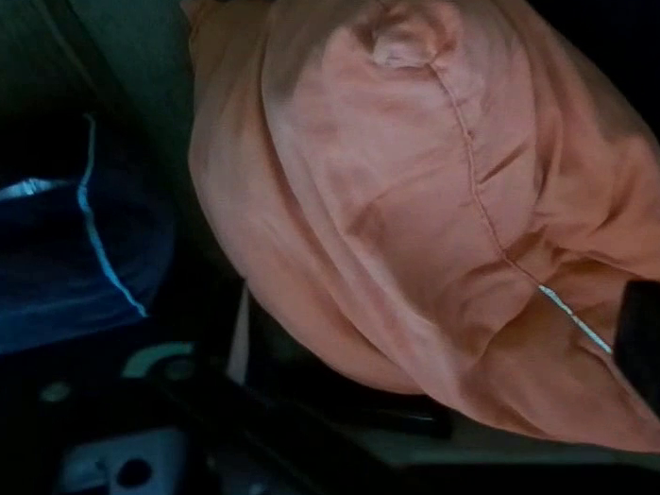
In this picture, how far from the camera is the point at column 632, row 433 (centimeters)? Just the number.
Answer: 46.3
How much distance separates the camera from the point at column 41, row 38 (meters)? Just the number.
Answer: 0.517
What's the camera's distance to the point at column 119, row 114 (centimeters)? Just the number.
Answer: 55.6
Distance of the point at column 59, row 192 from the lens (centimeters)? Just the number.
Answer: 45.1
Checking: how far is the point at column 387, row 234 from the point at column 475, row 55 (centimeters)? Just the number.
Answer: 11.6
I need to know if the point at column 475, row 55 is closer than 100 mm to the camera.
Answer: No
